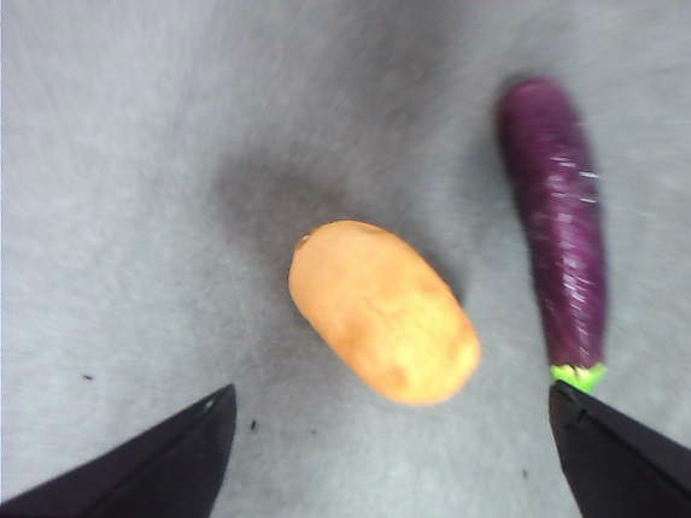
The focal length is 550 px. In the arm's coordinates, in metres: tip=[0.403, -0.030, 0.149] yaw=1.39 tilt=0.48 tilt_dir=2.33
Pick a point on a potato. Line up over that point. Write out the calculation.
Potato: pixel (384, 310)
Where the gripper would land: (312, 351)
Offset right in the picture ≈ 0.021 m
Offset up in the picture ≈ 0.021 m
Picture right, in the arm's axes = (cos(yaw), sin(yaw)) = (cos(1.39), sin(1.39)) = (0.180, 0.984)
Picture up, in the arm's axes = (-sin(yaw), cos(yaw)) = (-0.984, 0.180)
Move = offset right × picture right + offset up × picture up = 0.021 × (0.180, 0.984) + 0.021 × (-0.984, 0.180) = (-0.017, 0.024) m
New position = tip + move = (0.403, -0.030) + (-0.017, 0.024) = (0.386, -0.006) m
Distance to move = √((-0.017)² + 0.024²) = 0.029 m
Lined up to begin with (within 0.02 m)? 0.029 ≥ 0.02, so no
